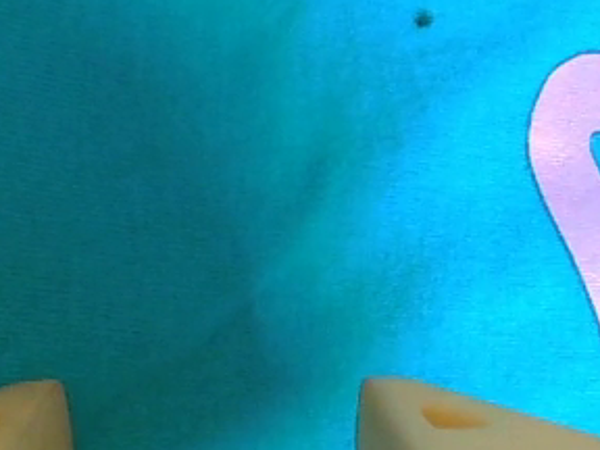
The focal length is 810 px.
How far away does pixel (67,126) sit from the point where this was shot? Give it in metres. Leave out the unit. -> 0.096
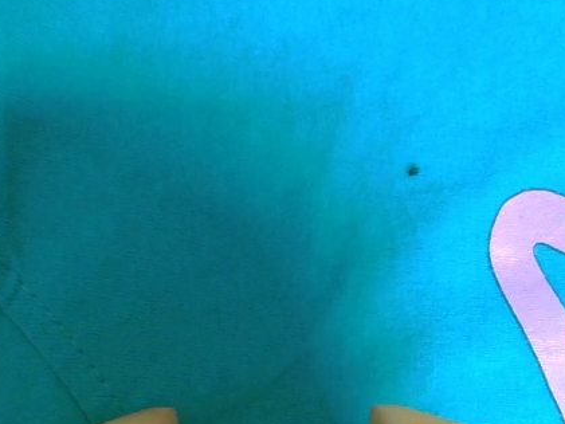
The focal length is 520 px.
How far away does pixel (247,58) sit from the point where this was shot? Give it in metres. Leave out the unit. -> 0.106
